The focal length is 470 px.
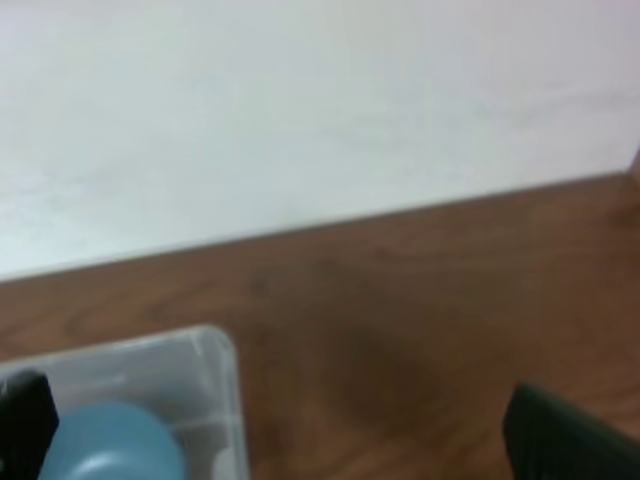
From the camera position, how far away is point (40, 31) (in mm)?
420

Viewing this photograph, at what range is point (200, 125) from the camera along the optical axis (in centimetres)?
52.5

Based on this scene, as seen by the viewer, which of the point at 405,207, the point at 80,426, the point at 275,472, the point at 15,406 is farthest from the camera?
the point at 405,207

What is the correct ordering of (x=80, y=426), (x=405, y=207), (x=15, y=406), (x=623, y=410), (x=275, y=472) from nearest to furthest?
1. (x=15, y=406)
2. (x=80, y=426)
3. (x=275, y=472)
4. (x=623, y=410)
5. (x=405, y=207)

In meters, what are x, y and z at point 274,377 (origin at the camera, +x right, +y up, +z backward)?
(-0.051, -0.149, -0.510)

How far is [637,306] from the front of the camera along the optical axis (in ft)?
1.825

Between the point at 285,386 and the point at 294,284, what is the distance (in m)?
0.141

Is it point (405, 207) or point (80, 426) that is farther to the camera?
point (405, 207)

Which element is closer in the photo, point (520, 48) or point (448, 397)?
point (448, 397)

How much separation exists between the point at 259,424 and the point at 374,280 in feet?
0.741

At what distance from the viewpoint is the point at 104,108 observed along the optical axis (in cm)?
48.6

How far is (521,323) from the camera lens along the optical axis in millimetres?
546

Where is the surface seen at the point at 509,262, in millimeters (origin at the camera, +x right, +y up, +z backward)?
(233, -28, -611)

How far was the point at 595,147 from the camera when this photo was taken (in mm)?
676

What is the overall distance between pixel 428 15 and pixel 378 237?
0.908 ft

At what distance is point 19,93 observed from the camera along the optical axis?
0.455m

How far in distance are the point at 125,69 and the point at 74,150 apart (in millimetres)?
119

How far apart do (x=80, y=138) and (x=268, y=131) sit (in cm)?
21.2

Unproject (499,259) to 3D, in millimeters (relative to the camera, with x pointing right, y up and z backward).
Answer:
(222, -25, -613)

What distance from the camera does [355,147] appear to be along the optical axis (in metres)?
0.592

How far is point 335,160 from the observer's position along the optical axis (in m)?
0.600

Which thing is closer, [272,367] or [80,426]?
[80,426]

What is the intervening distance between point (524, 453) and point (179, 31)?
1.543ft
